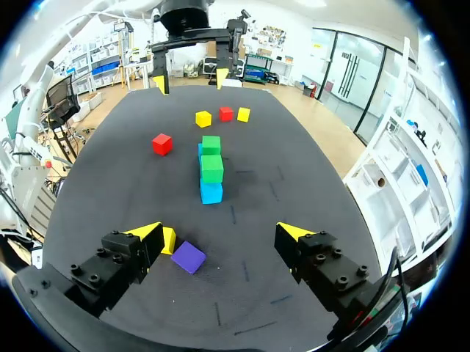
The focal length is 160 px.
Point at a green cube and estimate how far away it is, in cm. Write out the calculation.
Location: (211, 163)
Edge pixels: (212, 155), (212, 182)
Size in pixels = 182 - 155 = 27 px
Real size ≈ 4.0 cm
Depth = focal length * real size / size in pixels = 160 * 4.0 / 27 = 23.7 cm
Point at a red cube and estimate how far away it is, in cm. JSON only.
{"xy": [162, 143], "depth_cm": 28.3}
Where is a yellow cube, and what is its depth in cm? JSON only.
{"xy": [203, 116], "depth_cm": 36.7}
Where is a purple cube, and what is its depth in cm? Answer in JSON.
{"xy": [188, 257], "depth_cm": 15.4}
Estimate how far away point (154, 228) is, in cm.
8.6
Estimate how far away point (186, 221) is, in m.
0.216
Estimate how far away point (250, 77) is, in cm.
333.3
